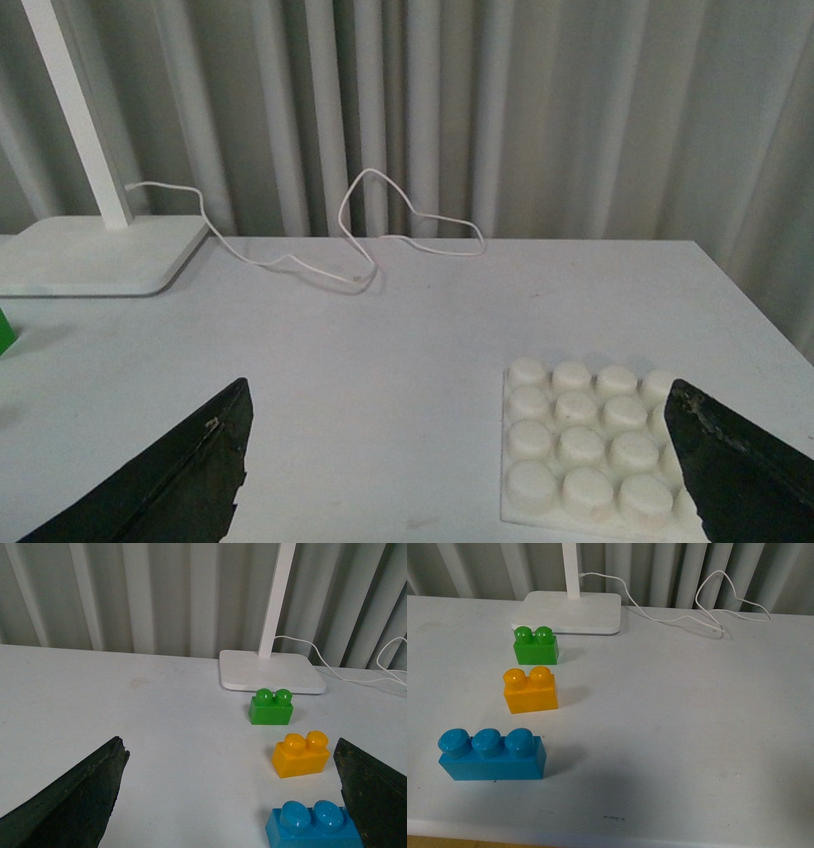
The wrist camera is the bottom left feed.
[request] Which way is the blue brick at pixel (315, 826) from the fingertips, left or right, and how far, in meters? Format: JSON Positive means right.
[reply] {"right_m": 0.093}
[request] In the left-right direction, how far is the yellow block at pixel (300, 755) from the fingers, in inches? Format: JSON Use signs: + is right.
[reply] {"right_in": 4.4}
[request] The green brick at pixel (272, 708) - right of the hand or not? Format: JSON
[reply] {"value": true}
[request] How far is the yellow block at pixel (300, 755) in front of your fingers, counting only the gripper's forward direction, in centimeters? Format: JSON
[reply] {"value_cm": 16.2}
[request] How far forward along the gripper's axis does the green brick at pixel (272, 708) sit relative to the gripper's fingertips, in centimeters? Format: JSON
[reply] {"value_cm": 26.4}
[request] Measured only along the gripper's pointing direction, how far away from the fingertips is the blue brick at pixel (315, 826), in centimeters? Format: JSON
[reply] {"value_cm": 6.4}
